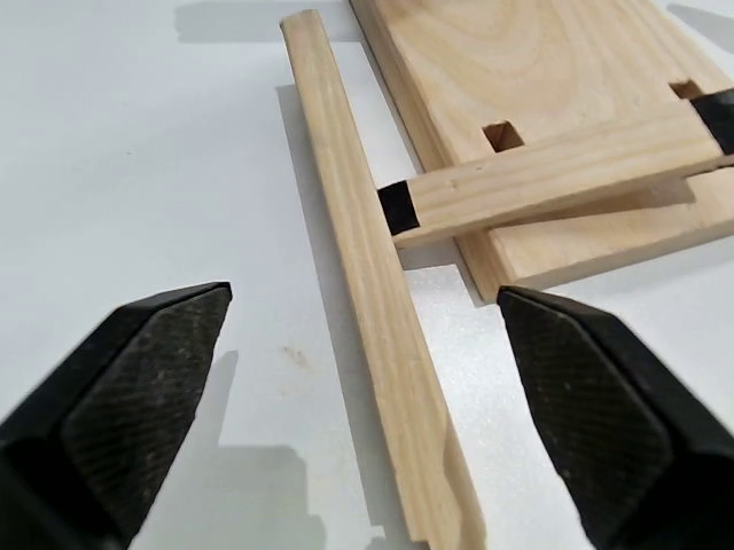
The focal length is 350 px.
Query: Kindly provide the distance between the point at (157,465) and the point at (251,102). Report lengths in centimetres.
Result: approx. 19.1 centimetres
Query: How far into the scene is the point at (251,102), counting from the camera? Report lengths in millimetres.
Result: approx. 198 millimetres
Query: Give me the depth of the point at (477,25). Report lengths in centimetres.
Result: approx. 17.7 centimetres
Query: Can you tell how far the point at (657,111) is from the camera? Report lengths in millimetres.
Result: approx. 137 millimetres
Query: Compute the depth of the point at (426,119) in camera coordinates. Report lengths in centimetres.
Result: approx. 16.1 centimetres
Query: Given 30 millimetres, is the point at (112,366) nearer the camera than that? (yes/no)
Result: no
